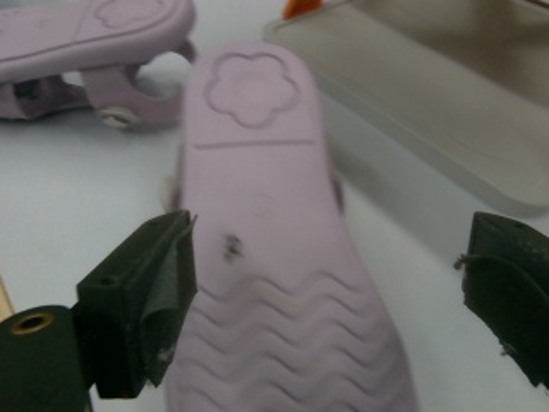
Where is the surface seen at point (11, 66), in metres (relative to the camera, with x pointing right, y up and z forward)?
(-0.137, 0.073, 0.200)

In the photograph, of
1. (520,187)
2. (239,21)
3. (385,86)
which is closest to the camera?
(520,187)

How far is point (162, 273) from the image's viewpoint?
3.10 inches

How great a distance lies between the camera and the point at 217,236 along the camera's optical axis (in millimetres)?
120

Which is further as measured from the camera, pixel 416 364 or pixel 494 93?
pixel 494 93

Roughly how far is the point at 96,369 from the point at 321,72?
0.775 feet

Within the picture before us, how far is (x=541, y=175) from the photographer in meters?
0.20

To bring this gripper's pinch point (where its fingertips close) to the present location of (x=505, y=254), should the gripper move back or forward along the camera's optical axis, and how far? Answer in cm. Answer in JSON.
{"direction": "back", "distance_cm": 3.1}

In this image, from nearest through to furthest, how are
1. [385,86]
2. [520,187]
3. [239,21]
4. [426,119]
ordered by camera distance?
1. [520,187]
2. [426,119]
3. [385,86]
4. [239,21]

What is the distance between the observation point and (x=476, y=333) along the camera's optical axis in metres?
0.16

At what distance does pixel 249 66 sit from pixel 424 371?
144 mm

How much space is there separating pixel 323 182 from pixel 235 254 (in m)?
0.04

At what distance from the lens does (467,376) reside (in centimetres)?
14.9

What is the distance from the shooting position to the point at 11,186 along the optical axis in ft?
0.69

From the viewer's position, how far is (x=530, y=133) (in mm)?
227

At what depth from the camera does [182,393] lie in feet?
0.35

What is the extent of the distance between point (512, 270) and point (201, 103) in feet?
0.37

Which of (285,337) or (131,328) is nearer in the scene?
(131,328)

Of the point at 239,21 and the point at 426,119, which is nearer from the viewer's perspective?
the point at 426,119

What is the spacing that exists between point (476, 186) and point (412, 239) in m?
0.05

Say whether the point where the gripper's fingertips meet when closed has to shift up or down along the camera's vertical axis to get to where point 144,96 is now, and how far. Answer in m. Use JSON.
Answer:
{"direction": "up", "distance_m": 0.069}

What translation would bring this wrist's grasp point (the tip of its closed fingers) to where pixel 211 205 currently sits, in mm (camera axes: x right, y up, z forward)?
(-36, 9, 13)

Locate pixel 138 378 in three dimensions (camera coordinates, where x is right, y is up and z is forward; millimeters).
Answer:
(-25, -32, 70)

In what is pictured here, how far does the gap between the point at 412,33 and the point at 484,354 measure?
0.25m

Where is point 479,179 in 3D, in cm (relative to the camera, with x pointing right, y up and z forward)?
(11.5, 1.5, 20.2)

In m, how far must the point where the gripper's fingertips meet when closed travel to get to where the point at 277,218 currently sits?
0.02

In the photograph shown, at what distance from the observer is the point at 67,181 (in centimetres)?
21.3
